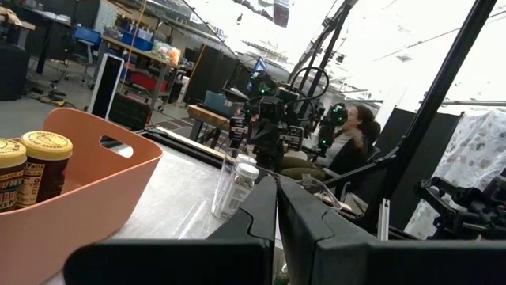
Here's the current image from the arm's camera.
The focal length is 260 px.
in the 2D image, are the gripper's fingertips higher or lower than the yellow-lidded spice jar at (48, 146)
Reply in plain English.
In the 2D image, the gripper's fingertips appear lower than the yellow-lidded spice jar at (48, 146).
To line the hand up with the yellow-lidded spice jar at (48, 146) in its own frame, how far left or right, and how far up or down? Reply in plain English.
It's 0.232 m to the left and 0.039 m down in the gripper's frame.
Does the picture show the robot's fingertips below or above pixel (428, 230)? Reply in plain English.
The robot's fingertips appear above pixel (428, 230) in the picture.
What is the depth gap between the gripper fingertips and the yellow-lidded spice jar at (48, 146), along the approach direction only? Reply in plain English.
Roughly 0.158 m.
